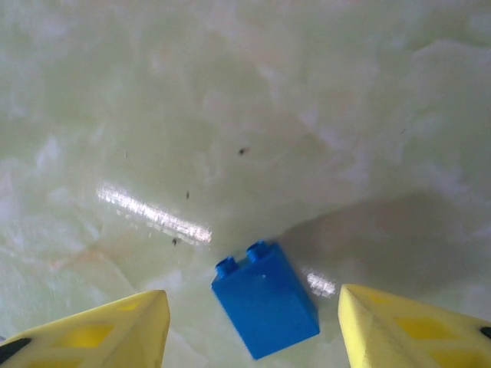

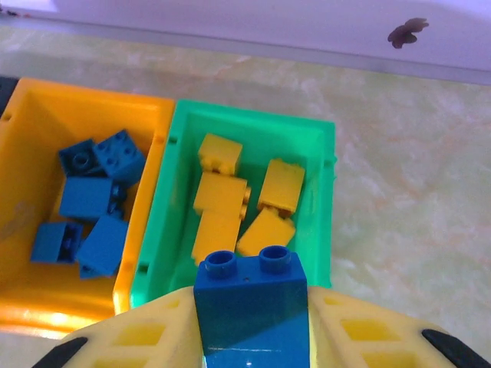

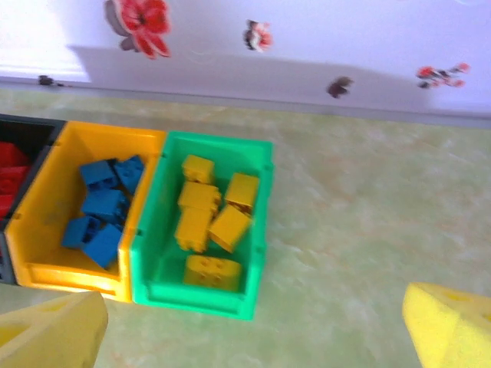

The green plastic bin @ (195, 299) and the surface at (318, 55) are 34.8 centimeters apart.
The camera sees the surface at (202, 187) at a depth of 35.3 centimeters.
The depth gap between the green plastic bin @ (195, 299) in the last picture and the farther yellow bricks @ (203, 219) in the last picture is 4.6 centimeters.
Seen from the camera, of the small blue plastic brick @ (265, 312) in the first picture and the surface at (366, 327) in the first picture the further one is the small blue plastic brick @ (265, 312) in the first picture.
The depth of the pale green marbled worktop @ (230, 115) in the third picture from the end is 13.0 centimeters.
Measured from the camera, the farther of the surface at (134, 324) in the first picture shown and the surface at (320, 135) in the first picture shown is the surface at (320, 135) in the first picture shown.
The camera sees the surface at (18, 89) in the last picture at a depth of 48.1 centimeters.
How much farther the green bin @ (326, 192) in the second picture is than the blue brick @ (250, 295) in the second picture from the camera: 12.5 centimeters.
